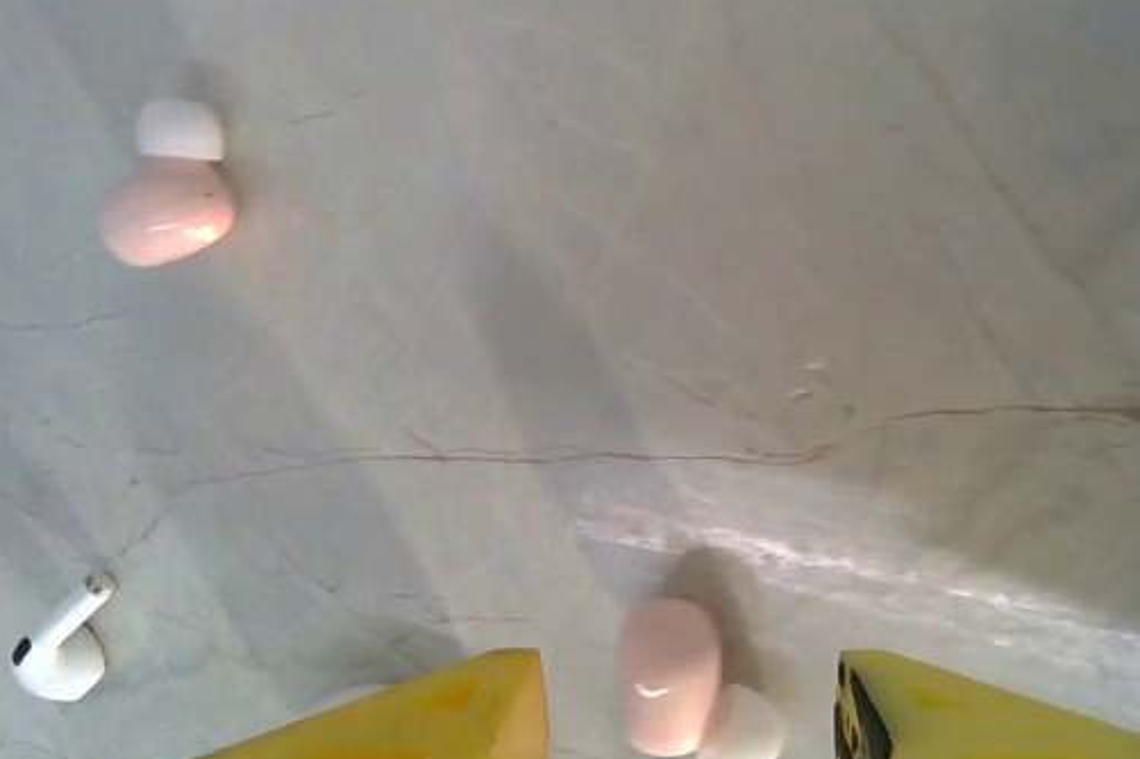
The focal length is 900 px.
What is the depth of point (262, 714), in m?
0.175
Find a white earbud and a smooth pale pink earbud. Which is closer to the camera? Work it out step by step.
White earbud: at (57, 662), depth ≈ 18.4 cm
Smooth pale pink earbud: at (668, 635), depth ≈ 12.5 cm
Comparison: 12.5 < 18.4
Closer: smooth pale pink earbud
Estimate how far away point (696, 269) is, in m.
0.112
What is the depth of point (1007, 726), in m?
0.072
